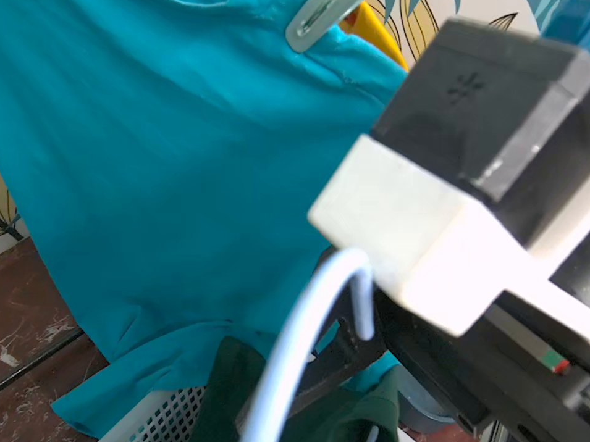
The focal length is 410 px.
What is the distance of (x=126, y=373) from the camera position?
1.451ft

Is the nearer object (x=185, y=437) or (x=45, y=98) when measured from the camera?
(x=45, y=98)

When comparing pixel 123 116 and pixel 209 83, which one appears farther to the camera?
pixel 123 116

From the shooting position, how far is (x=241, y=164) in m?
0.262

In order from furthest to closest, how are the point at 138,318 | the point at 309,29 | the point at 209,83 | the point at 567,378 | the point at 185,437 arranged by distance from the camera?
the point at 138,318
the point at 185,437
the point at 209,83
the point at 309,29
the point at 567,378

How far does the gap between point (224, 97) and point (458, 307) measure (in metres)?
0.179

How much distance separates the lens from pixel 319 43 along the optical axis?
0.652 ft

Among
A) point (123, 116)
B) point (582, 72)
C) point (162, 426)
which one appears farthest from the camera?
point (162, 426)

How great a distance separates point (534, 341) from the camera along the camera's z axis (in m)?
0.129

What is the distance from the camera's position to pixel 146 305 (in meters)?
0.491

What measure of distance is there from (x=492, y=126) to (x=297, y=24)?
0.130m

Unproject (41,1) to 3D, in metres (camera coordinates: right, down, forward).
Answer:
(-0.157, -0.125, 0.256)

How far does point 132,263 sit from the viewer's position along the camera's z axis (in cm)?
42.7

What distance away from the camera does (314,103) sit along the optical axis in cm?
21.8

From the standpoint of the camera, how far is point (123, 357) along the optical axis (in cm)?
45.5

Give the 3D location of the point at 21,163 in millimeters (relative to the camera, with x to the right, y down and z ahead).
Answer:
(-248, -48, 361)

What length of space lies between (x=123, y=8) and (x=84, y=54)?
5.6 cm

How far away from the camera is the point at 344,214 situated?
3.91 inches

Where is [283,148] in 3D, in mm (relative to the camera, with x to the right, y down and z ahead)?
(-8, -37, 241)

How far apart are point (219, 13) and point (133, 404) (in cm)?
40.0

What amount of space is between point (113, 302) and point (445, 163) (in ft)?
1.620

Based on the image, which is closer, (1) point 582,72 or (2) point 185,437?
(1) point 582,72

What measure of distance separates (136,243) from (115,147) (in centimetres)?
11.3
